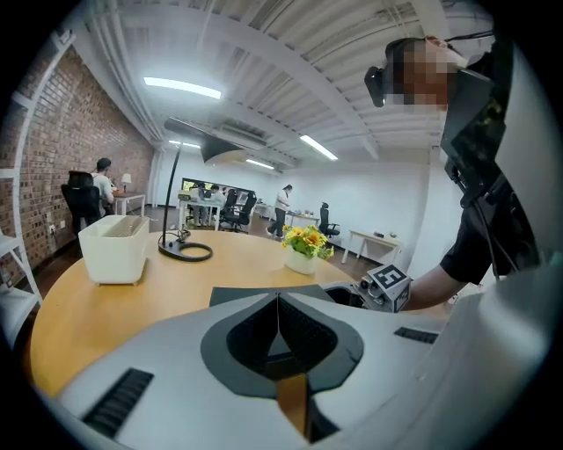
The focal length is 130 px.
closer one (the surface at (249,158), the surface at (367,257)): the surface at (367,257)
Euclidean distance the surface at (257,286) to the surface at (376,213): 3.7 metres
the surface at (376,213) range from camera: 3.0 metres
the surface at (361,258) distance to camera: 3.2 metres
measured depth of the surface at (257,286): 0.4 metres
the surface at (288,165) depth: 5.4 metres
